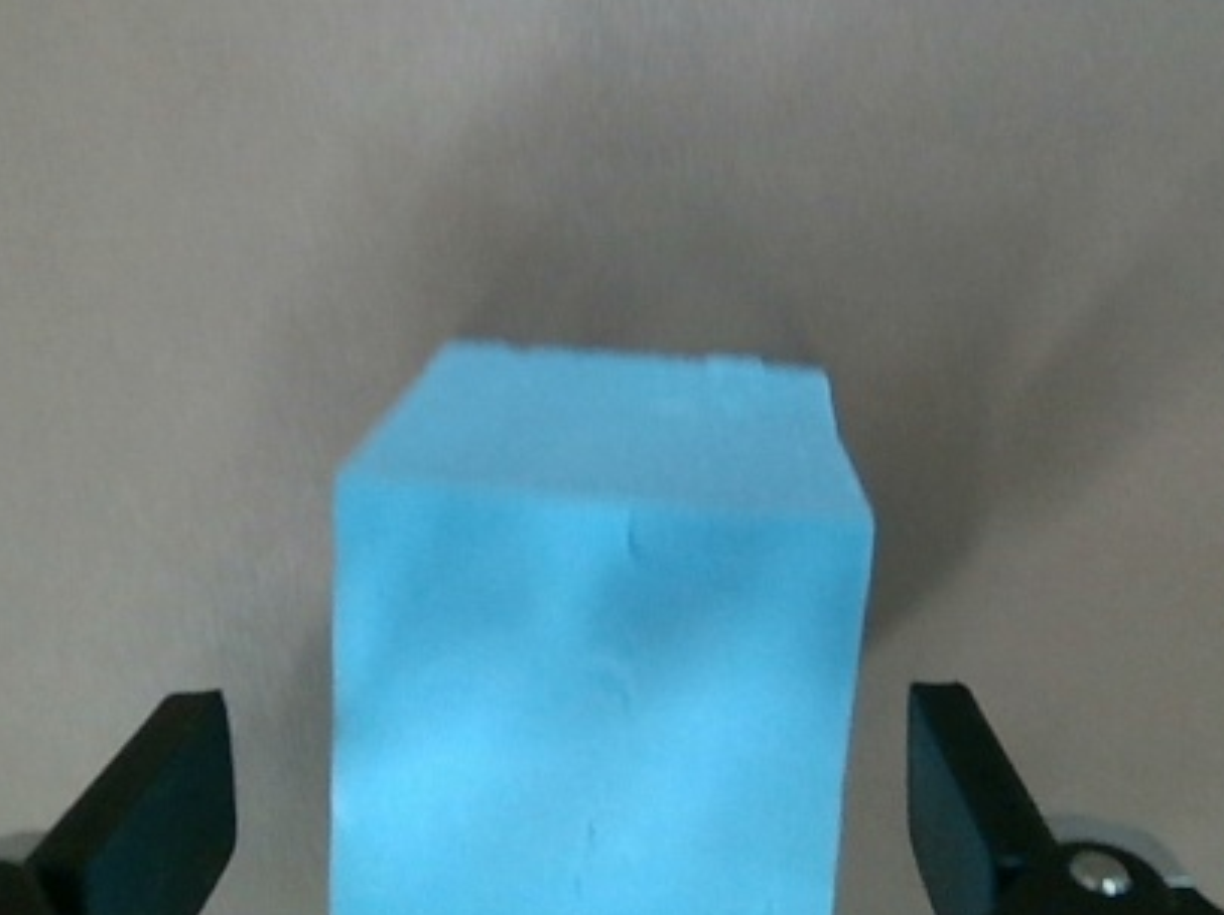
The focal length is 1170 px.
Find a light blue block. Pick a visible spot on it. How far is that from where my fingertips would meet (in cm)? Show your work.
Where the fingertips would meet: at (571, 711), depth ≈ 16.4 cm
Light blue block: at (602, 575), depth ≈ 13.0 cm
Ahead = object depth - fingertip depth = 13.0 - 16.4 = -3.4 cm
Right of the fingertips ≈ 0.6 cm
Down from the fingertips ≈ -2.8 cm
Straight-line distance = √(ahead² + right² + down²) = √((-3.4)² + 0.6² + (-2.8)²) = 4.4 cm
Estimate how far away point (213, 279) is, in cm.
18.2
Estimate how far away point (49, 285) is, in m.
0.18
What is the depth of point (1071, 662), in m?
0.19
